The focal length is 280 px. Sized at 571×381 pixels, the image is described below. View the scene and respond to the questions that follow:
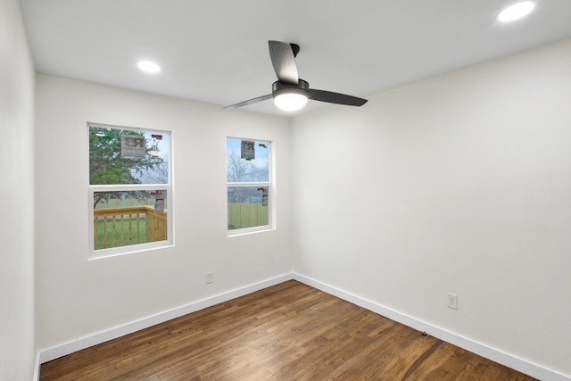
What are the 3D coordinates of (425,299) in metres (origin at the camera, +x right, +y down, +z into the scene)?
(1.36, 1.06, 2.77)

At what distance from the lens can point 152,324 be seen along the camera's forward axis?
2930 millimetres

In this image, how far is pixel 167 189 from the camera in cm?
313

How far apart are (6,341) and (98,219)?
1.82m

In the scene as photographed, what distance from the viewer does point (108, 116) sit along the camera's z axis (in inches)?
106

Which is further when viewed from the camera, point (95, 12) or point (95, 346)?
point (95, 346)

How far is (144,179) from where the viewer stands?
3.00 metres

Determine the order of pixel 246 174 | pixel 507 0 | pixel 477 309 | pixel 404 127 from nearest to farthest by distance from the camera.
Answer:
pixel 507 0, pixel 477 309, pixel 404 127, pixel 246 174

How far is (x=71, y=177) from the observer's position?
98.3 inches

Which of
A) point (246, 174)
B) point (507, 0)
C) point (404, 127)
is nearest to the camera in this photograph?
point (507, 0)

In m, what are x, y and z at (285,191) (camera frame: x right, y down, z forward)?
(0.01, 0.01, 4.18)

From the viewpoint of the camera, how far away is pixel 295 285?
3990mm

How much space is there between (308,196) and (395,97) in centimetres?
168

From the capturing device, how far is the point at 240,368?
2281 millimetres

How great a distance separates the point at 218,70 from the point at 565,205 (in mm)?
2783

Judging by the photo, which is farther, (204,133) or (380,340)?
(204,133)

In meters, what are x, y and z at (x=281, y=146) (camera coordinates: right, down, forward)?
(-0.06, -0.63, 4.10)

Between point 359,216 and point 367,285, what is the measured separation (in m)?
0.81

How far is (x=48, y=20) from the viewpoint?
1.62 meters

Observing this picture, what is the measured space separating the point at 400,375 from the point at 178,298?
2.28 metres

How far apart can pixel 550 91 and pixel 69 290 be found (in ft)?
13.5

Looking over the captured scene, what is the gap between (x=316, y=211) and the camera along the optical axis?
3867mm

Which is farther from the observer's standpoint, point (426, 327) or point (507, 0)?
point (426, 327)
